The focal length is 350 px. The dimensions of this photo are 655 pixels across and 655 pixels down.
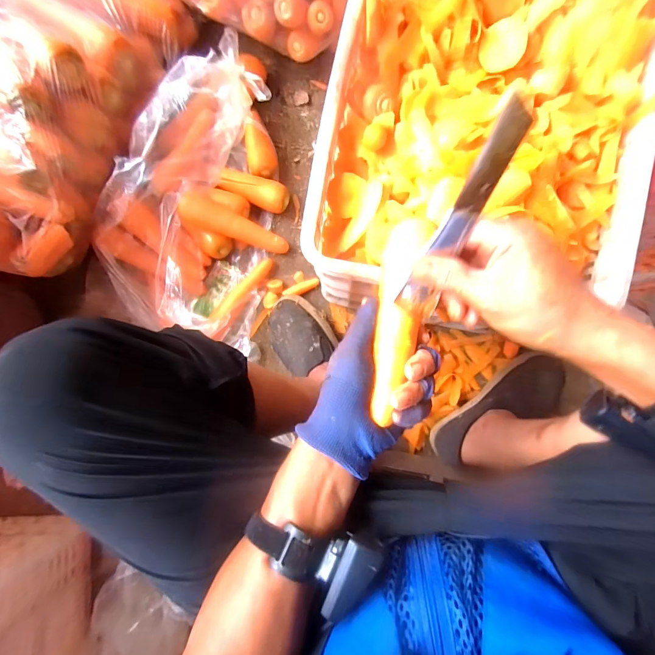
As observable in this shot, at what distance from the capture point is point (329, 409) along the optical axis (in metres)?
0.303

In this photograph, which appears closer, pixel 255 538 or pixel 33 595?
pixel 255 538

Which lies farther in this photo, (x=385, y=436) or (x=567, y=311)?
(x=385, y=436)

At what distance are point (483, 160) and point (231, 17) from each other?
57.0 cm

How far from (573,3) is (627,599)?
23.55 inches

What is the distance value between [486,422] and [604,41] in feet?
1.610

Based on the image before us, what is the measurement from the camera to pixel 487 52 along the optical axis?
41.7 centimetres

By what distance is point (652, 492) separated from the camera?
0.281 metres

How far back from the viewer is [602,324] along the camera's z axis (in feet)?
0.769

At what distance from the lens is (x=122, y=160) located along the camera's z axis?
1.725 ft

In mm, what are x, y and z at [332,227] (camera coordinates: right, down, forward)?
(6, -124, 436)

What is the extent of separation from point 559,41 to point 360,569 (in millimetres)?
587

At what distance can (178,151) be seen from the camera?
23.78 inches

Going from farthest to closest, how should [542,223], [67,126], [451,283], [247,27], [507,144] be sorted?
[247,27], [67,126], [542,223], [451,283], [507,144]

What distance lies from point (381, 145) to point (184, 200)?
346mm

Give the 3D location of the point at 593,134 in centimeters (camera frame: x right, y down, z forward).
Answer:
(30.1, -21.9, 39.7)

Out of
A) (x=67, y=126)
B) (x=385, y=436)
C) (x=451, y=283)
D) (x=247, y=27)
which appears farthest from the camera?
(x=247, y=27)

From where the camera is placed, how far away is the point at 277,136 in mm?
673

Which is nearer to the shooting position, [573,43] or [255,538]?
[255,538]

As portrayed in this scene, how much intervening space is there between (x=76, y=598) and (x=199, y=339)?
547 millimetres

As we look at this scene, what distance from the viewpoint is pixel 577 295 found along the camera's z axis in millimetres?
238

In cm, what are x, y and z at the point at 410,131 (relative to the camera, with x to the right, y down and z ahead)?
(9.8, -23.1, 41.4)

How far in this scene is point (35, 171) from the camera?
1.556 ft
